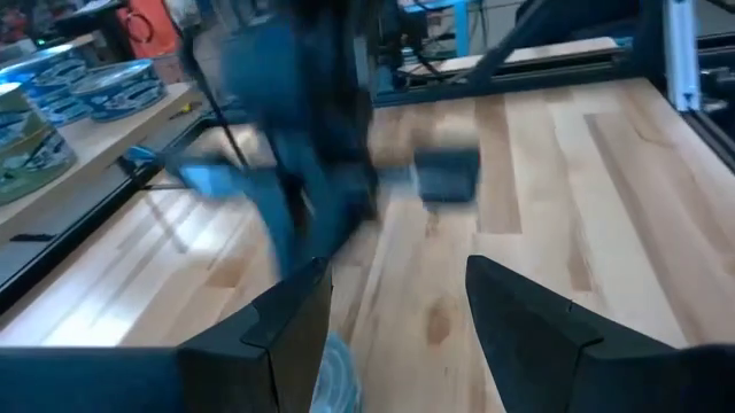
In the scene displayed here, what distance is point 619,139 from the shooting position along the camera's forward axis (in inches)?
16.28

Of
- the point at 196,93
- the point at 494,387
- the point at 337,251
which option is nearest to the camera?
the point at 337,251

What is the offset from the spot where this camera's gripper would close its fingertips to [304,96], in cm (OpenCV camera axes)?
(-3.8, -6.8, 5.2)

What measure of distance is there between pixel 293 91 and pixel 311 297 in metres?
0.108

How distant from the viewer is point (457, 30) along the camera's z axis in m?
1.520

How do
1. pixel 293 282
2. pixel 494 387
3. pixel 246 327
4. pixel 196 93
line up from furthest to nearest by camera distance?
1. pixel 196 93
2. pixel 494 387
3. pixel 293 282
4. pixel 246 327

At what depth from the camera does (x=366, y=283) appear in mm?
328

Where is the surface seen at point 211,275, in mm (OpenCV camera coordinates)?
(-162, 68, 382)

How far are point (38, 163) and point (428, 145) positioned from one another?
0.393 m

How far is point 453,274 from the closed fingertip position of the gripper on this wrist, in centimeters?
21.7

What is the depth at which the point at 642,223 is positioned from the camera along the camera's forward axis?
1.026ft

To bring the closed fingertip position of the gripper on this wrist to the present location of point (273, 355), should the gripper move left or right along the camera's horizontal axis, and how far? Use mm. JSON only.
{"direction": "left", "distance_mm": 25}

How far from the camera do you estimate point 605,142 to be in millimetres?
413

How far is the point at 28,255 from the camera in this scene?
454 mm

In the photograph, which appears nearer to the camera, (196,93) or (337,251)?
(337,251)

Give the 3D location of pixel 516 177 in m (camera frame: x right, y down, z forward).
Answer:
(0.158, -0.035, 0.400)

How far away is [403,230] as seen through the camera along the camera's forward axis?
37.2cm

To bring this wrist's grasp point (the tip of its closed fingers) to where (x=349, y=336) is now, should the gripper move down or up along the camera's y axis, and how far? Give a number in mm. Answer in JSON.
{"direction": "down", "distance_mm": 80}

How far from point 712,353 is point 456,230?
0.320 m

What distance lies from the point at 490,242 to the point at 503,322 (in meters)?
0.263

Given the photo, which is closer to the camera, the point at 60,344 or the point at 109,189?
the point at 60,344

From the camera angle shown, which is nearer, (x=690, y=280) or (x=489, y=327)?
(x=489, y=327)

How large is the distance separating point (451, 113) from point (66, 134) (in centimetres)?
46.9

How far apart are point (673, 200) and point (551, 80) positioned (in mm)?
284

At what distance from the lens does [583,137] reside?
430mm

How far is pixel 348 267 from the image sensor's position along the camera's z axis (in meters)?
0.348

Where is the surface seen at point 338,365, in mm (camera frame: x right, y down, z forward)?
(-22, 108, 258)
